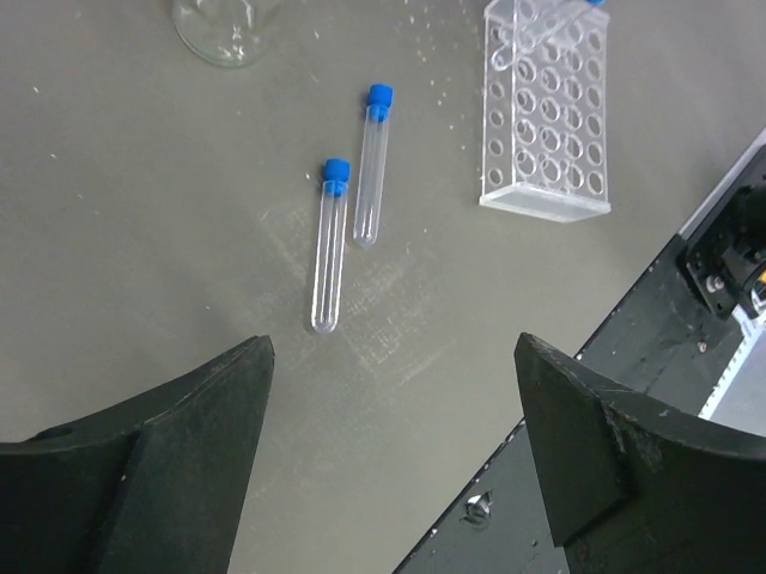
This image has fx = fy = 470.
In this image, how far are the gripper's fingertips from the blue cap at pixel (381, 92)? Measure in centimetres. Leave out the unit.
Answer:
15.9
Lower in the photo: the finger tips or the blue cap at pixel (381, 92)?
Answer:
the finger tips
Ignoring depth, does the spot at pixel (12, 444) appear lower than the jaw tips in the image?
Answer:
yes
